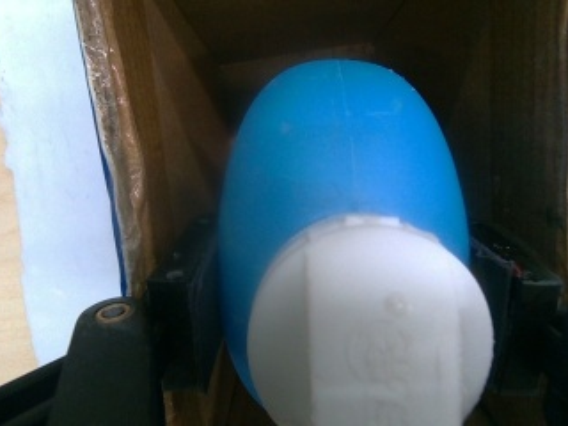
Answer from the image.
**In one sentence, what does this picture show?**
It shows a close view of a blue bottle with a white cap between black gripper jaws, in or just above a wooden box.

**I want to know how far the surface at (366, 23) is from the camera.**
Approximately 18.1 centimeters

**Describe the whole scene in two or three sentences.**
A rounded blue plastic bottle with a white cap sits between the black jaws of a gripper. Behind and around it are the brown walls of an open wooden box. On the left, outside the box, a white sheet lies on a light-coloured surface.

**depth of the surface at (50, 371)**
Approximately 6.7 centimeters

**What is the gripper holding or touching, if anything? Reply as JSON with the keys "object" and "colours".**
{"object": "plastic bottle with a round cap", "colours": ["blue", "white"]}

